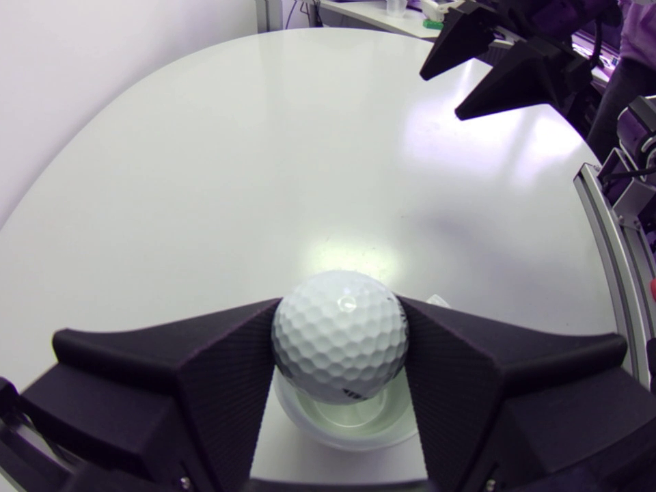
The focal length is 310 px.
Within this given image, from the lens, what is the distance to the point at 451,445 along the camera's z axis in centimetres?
7.4

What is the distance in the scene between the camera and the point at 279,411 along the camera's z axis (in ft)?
0.677

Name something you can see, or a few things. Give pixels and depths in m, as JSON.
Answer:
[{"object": "ball", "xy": [338, 335], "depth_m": 0.107}]

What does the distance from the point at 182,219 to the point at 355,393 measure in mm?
274

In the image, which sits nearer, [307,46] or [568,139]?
[568,139]

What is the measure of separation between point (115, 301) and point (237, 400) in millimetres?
243

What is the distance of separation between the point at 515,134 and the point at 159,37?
826 mm

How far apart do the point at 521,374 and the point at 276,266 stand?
24.3 cm

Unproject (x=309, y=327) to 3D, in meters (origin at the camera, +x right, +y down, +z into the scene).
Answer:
(-0.007, 0.030, 0.111)

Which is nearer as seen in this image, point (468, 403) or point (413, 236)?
point (468, 403)

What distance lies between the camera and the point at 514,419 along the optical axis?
4.8 centimetres

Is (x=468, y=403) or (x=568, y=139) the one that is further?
(x=568, y=139)

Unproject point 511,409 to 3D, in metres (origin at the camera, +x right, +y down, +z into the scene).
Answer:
(0.038, 0.035, 0.050)

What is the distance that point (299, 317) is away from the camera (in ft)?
0.375

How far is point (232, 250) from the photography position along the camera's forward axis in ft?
0.944

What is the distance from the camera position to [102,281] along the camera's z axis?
0.261m

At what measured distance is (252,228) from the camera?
30.2 cm

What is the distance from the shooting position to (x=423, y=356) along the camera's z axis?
4.02 inches
